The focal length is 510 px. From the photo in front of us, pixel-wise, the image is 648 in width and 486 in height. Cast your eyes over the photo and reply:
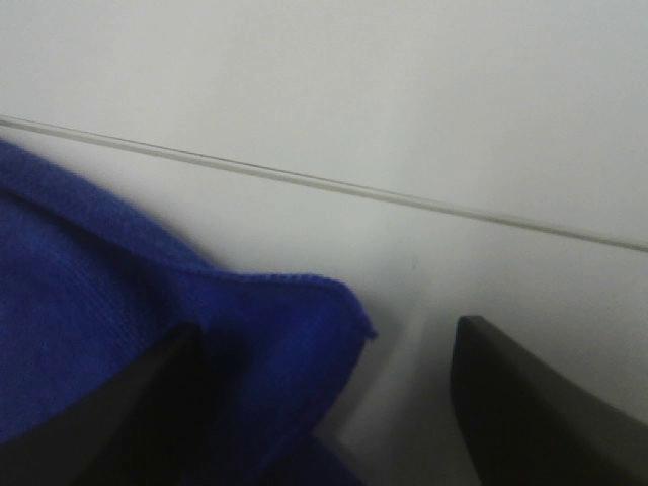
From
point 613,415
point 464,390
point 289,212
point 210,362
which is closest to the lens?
point 613,415

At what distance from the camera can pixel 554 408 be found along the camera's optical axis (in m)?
0.079

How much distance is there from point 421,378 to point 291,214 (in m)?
0.060

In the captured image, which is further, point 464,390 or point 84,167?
point 84,167

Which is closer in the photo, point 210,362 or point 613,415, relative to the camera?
point 613,415

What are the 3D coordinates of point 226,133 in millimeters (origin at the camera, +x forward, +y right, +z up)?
(167, -32, 30)

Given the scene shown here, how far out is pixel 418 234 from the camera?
150 millimetres

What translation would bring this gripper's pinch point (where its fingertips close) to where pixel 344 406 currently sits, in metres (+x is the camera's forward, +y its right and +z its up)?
(0.013, 0.005, -0.016)

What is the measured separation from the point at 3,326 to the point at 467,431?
0.128 metres

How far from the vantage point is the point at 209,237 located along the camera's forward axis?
0.504ft

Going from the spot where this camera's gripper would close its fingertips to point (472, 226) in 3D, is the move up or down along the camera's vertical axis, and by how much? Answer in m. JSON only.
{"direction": "up", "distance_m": 0.031}

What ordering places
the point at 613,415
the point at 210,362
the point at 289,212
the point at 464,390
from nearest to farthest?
the point at 613,415 → the point at 464,390 → the point at 210,362 → the point at 289,212

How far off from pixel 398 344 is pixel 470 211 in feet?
0.148

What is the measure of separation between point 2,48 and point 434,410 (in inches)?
7.69

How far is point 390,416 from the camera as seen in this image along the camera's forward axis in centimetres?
13.1

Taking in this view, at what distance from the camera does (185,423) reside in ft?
0.350

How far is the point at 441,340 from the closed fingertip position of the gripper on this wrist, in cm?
3.6

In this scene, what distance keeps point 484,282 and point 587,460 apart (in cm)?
7.9

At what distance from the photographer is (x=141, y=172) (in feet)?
0.540

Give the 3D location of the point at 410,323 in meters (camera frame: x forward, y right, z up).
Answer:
(0.139, 0.024, -0.027)

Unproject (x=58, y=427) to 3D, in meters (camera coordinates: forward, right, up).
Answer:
(0.075, -0.039, -0.030)

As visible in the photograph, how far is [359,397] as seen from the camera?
133 mm

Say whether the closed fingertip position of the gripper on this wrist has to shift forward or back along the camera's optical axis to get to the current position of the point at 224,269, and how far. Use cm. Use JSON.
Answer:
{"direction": "forward", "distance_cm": 2.9}

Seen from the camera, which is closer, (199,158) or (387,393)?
(387,393)

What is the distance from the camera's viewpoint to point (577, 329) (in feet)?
0.445

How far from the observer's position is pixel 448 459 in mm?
126

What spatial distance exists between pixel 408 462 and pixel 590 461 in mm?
69
